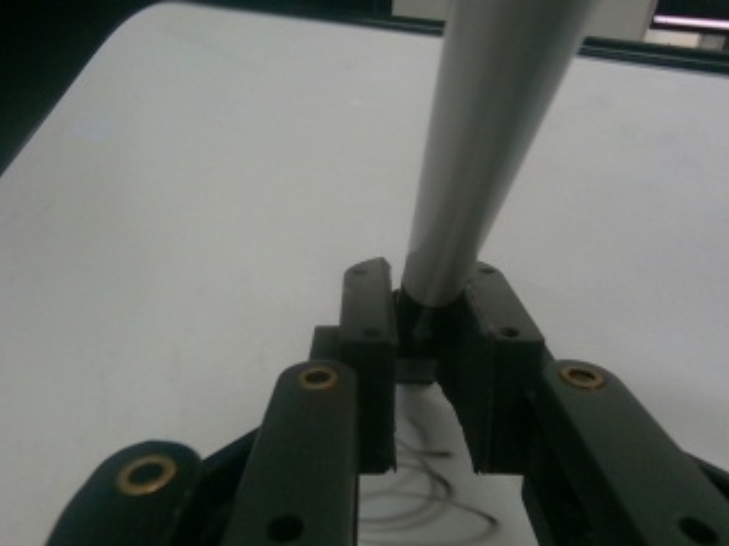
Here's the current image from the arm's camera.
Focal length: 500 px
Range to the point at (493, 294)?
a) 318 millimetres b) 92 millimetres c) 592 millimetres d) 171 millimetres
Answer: b
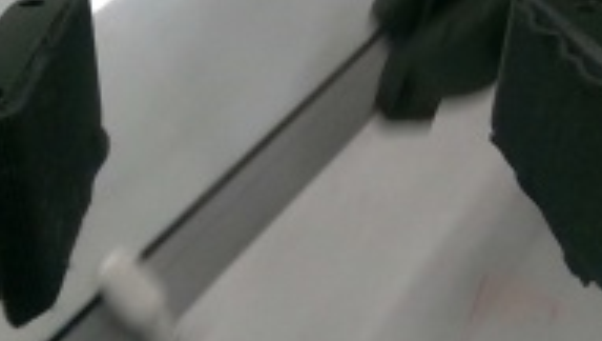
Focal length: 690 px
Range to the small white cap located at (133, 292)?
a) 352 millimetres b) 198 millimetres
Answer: b
